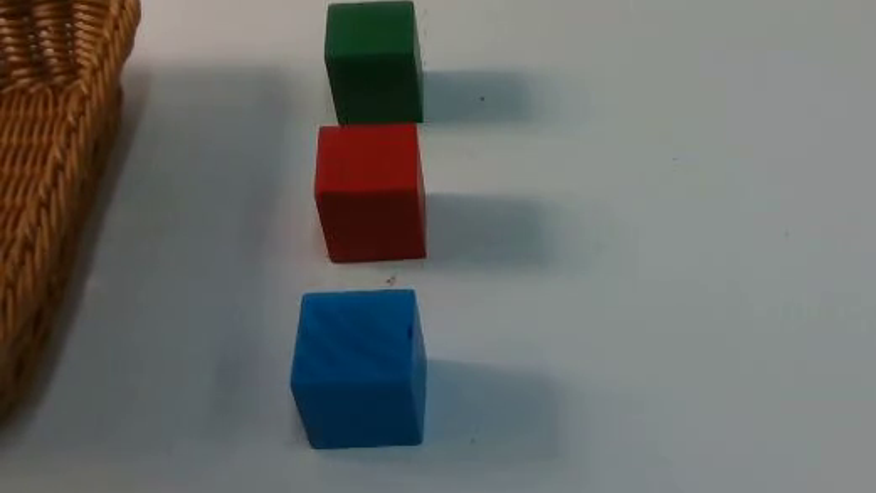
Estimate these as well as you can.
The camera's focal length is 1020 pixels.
If you swept your eyes up from the bottom edge of the picture, which of the blue cube at (x=360, y=354) or the red cube at (x=367, y=179) would you come to first?
A. the blue cube
B. the red cube
Answer: A
Sliding a ruler held flat across the picture from its bottom edge upward, which of the red cube at (x=367, y=179) or the blue cube at (x=360, y=354) does the ruler reach first?
A. the blue cube
B. the red cube
Answer: A
